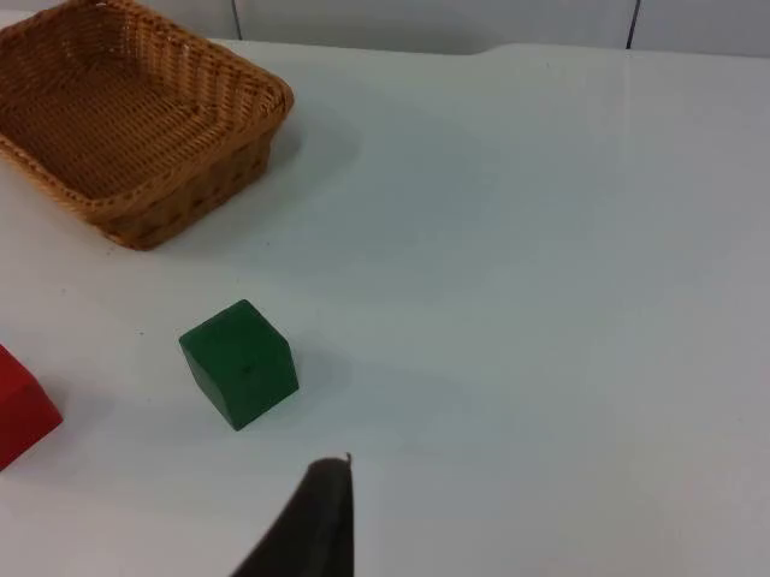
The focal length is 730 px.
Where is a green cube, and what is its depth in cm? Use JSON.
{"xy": [240, 364], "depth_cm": 42.4}
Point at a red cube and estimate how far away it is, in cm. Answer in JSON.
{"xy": [18, 409], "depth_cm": 43.0}
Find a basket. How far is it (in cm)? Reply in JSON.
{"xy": [181, 192], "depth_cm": 53.5}
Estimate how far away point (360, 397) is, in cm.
46.5
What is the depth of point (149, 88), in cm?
68.4
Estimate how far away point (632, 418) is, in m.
0.446
